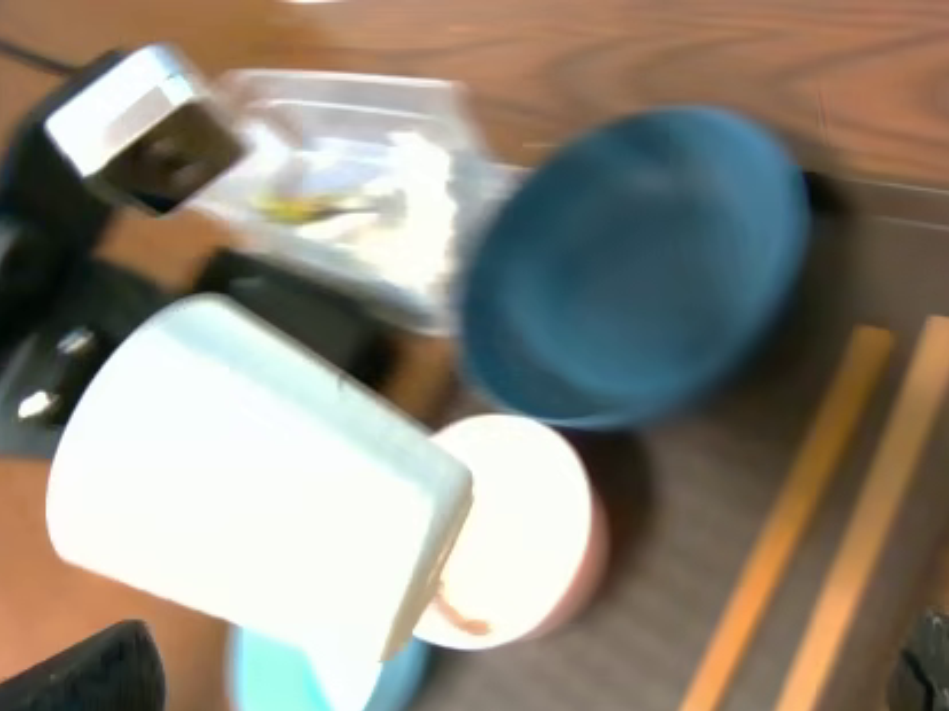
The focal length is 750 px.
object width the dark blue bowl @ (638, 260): 20 cm.
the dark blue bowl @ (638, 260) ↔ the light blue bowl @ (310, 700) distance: 32 cm.
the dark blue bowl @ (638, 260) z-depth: 45 cm.
